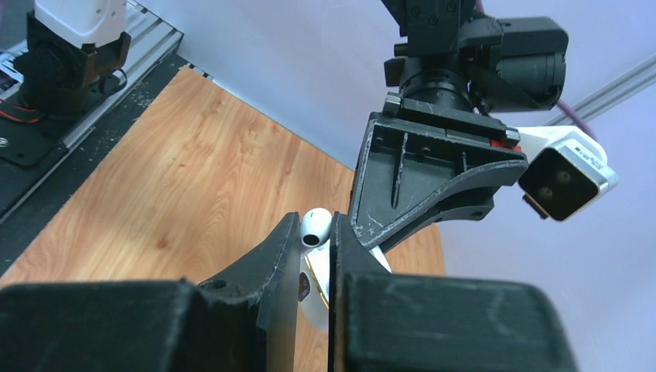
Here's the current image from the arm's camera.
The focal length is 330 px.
Measured from the camera, the closer of point x=320, y=275 and point x=111, y=146 is point x=320, y=275.
The camera sees point x=609, y=114 at a depth of 25.3 inches.
The direct distance between point x=111, y=146 and point x=469, y=39 works out to 18.1 inches.
Point x=458, y=74 is at a depth of 10.1 inches.
In terms of distance to the camera, between point x=633, y=263 and point x=469, y=39 the larger belongs to point x=633, y=263.
Relative to the camera, point x=534, y=65 sits at a depth of 9.6 inches.
The distance separating point x=534, y=65 and point x=320, y=275 is roughly 8.6 inches.
